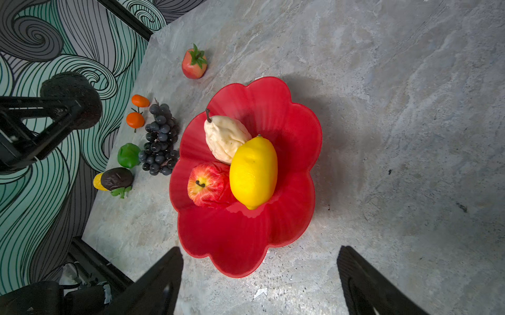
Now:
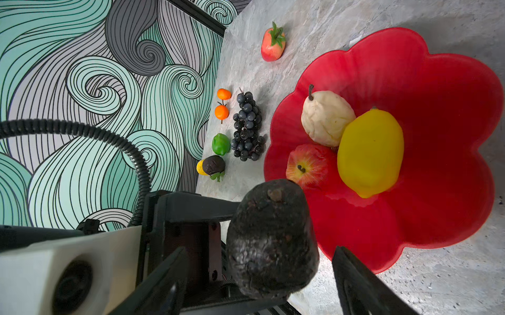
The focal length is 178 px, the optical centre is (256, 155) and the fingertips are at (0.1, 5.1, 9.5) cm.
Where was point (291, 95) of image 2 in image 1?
[202, 114]
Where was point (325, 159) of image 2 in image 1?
[221, 175]
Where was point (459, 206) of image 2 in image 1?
[301, 212]
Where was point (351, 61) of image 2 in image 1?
[250, 94]
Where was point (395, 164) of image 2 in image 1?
[270, 182]
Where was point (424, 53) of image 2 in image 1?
[289, 100]
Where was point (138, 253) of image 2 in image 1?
out of view
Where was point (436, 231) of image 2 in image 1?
[288, 233]
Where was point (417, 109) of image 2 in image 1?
[288, 139]
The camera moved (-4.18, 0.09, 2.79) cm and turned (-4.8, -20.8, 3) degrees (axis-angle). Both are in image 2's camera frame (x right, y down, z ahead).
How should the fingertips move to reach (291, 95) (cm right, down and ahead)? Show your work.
In image 1: (202, 114)
Lens distortion: small
Corrected for the turn = (202, 114) rotated by (4.8, 20.8, -3) degrees = (265, 101)
Disparity in x = 265 − 291 = -26 px
Pixels from centre = 265 − 256 = 9 px
Depth = (focal length × move right − pixels from centre × move ahead) / disparity = (178 × (-4.18) − 9 × 2.79) / (-26) = (-744.04 − 25.11) / (-26) = -769.15 / (-26) = 29.6 cm
Right of the camera ≈ 5.8 cm
Down from the camera ≈ -9.4 cm
From the fingertips = (right, down, depth) − fingertips = (5.8, -9.4, 29.6) − (0.1, 5.1, 9.5) = (5.7, -14.5, 20.1) cm
Between the fingers? no
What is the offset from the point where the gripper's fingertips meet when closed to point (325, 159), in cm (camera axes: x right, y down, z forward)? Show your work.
In image 1: (221, 175)
Lens distortion: small
Corrected for the turn = (221, 175) rotated by (4.8, 20.8, -3) degrees = (287, 160)
Disparity in x = 287 − 325 = -38 px
Pixels from centre = 287 − 256 = 31 px
Depth = (focal length × move right − pixels from centre × move ahead) / disparity = (178 × (-4.18) − 31 × 2.79) / (-38) = (-744.04 − 86.49) / (-38) = -830.53 / (-38) = 21.9 cm
Right of the camera = (x − centre x) × depth / focal length = (325 − 256) × 21.9 / 178 = 8.5 cm
Down from the camera = (y − centre y) × depth / focal length = (159 − 155) × 21.9 / 178 = 0.5 cm
From the fingertips = (right, down, depth) − fingertips = (8.5, 0.5, 21.9) − (0.1, 5.1, 9.5) = (8.4, -4.6, 12.4) cm
Between the fingers? no
